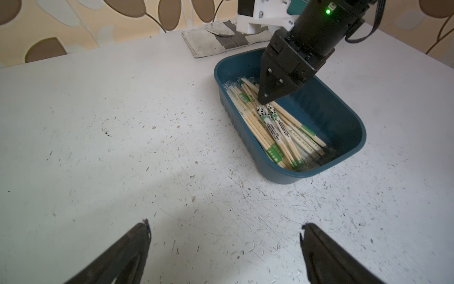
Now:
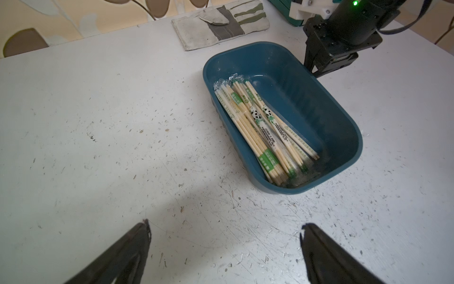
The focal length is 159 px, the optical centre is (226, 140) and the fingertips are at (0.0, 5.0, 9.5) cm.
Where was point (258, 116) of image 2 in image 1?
[263, 113]
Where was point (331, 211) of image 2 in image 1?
[339, 202]
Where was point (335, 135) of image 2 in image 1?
[339, 129]
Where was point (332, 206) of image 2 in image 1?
[339, 197]
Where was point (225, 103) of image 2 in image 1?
[234, 102]
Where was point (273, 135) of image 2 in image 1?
[277, 130]
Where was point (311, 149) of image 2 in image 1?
[316, 144]
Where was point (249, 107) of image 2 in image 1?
[255, 106]
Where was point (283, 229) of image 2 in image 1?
[293, 218]
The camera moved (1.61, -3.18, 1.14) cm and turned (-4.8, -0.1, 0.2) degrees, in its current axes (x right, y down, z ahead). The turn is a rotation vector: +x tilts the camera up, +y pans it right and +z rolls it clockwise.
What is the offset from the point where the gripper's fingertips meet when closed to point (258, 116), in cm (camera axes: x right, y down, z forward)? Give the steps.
Match in image 1: (263, 113)
Lens distortion: small
Corrected for the turn = (263, 113) rotated by (4.8, 0.1, -0.2) degrees = (264, 99)
Disparity in y = 99 - 116 = -17 px
Pixels from centre = 99 - 140 = -41 px
Depth = (focal length · move down - pixels from centre · move ahead) / disparity = (159 · (-3.18) - (-41) · 1.14) / (-17) = (-505.62 - (-46.74)) / (-17) = -458.88 / (-17) = 27.0 cm
Right of the camera ≈ 5.4 cm
Down from the camera ≈ -3.8 cm
From the fingertips = (right, down, depth) - fingertips = (5.4, -3.8, 27.0) - (0.0, 5.0, 9.5) = (5.4, -8.8, 17.5) cm
Is that point where the fingertips would close? no
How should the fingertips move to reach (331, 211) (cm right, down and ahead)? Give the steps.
Match in image 1: (339, 202)
Lens distortion: small
Corrected for the turn = (339, 202) rotated by (4.8, 0.1, -0.2) degrees = (336, 187)
Disparity in y = 187 - 211 = -24 px
Pixels from centre = 187 - 140 = 47 px
Depth = (focal length · move down - pixels from centre · move ahead) / disparity = (159 · (-3.18) - 47 · 1.14) / (-24) = (-505.62 - 53.58) / (-24) = -559.2 / (-24) = 23.3 cm
Right of the camera ≈ 15.4 cm
Down from the camera ≈ 9.8 cm
From the fingertips = (right, down, depth) - fingertips = (15.4, 9.8, 23.3) - (0.0, 5.0, 9.5) = (15.4, 4.8, 13.8) cm
Is that point where the fingertips would close? no
